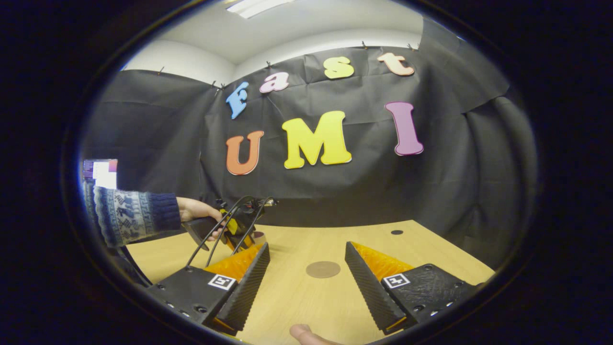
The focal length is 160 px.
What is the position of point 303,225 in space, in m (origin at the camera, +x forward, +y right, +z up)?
(0.800, -0.028, -0.302)

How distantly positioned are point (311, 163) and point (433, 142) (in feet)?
2.129

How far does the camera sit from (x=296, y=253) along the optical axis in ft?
1.576

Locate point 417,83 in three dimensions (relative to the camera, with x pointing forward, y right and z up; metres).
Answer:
(0.523, 0.597, 0.578)

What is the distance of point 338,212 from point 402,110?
2.175 ft

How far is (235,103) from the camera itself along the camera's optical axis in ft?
3.365

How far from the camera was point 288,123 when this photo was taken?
2.772 ft

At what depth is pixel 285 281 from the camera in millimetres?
305

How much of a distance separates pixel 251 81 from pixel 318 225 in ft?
4.402

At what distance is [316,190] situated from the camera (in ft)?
2.526

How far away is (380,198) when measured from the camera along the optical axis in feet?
2.207

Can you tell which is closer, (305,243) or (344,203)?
(305,243)

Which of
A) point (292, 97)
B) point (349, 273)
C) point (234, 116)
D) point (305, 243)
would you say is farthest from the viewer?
point (234, 116)

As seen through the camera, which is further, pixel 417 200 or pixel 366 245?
pixel 417 200

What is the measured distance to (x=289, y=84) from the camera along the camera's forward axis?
34.50 inches

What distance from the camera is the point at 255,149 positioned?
2.980 feet

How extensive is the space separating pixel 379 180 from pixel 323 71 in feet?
2.808

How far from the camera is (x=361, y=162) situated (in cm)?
68.9

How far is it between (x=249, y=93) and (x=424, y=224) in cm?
152.5

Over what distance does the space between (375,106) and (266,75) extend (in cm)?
92.2

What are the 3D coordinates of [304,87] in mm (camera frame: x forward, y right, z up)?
(836, -23, 646)

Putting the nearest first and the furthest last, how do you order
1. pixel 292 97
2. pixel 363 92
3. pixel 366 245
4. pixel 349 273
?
pixel 349 273
pixel 366 245
pixel 363 92
pixel 292 97
